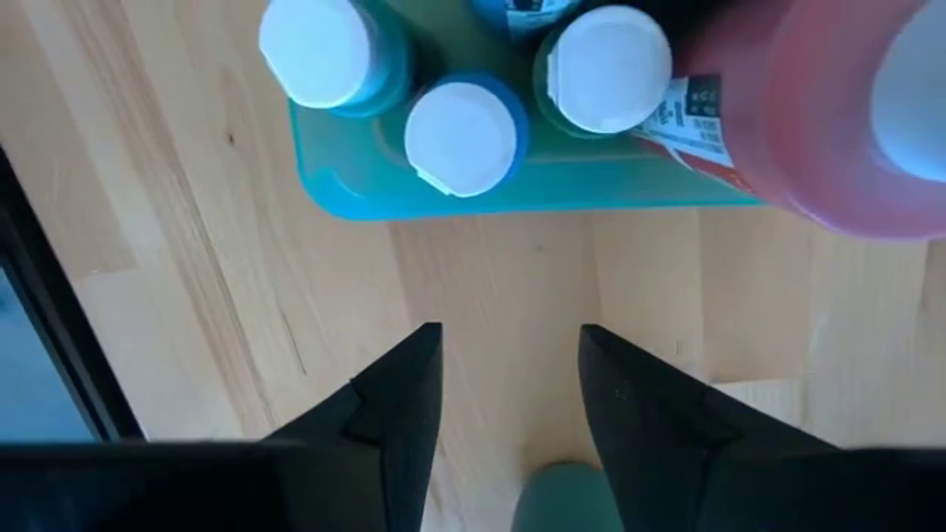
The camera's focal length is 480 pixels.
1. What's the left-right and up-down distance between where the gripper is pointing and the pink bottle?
Right by 0.037 meters, up by 0.052 meters
